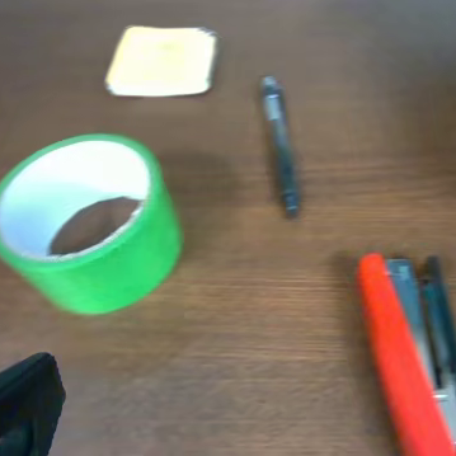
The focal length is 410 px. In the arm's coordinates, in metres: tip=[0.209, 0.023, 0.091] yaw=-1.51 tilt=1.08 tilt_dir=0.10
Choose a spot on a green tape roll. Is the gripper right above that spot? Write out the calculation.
Green tape roll: pixel (94, 168)
Spot straight below the gripper: (280, 445)
Gap right in the image: about -0.108 m
Gap up in the image: about 0.142 m
Image right, in the arm's axes = (cos(yaw), sin(yaw)) = (cos(-1.51), sin(-1.51)) = (0.061, -0.998)
Image up, in the arm's axes = (-sin(yaw), cos(yaw)) = (0.998, 0.061)
Move = gap right * image right + gap up * image up = -0.108 * (0.061, -0.998) + 0.142 * (0.998, 0.061) = (0.135, 0.116) m
Goal = tip + move = (0.209, 0.023) + (0.135, 0.116) = (0.344, 0.139) m
Length of the move = sqrt(0.135^2 + 0.116^2) = 0.178 m
Lined up (within 0.02 m)? 0.178 >= 0.02, so no
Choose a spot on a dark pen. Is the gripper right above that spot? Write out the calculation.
Dark pen: pixel (272, 89)
Spot straight below the gripper: (280, 445)
Gap right in the image: about -0.004 m
Gap up in the image: about 0.246 m
Image right, in the arm's axes = (cos(yaw), sin(yaw)) = (cos(-1.51), sin(-1.51)) = (0.061, -0.998)
Image up, in the arm's axes = (-sin(yaw), cos(yaw)) = (0.998, 0.061)
Move = gap right * image right + gap up * image up = -0.004 * (0.061, -0.998) + 0.246 * (0.998, 0.061) = (0.245, 0.019) m
Goal = tip + move = (0.209, 0.023) + (0.245, 0.019) = (0.454, 0.042) m
Length of the move = sqrt(0.245^2 + 0.019^2) = 0.246 m
Lined up (within 0.02 m)? 0.246 >= 0.02, so no
